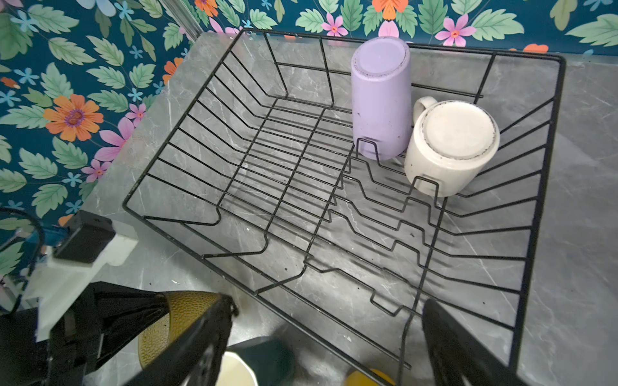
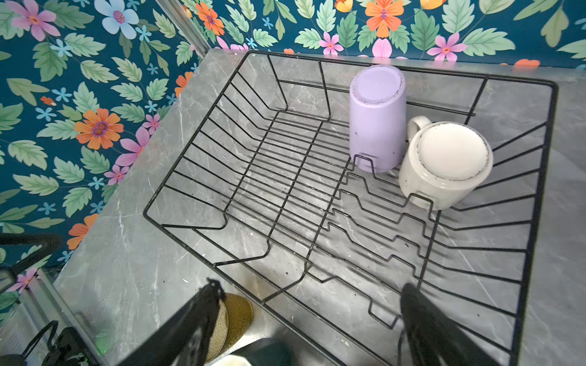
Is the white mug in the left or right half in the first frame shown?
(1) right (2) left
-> 1
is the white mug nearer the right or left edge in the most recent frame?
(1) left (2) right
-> 2
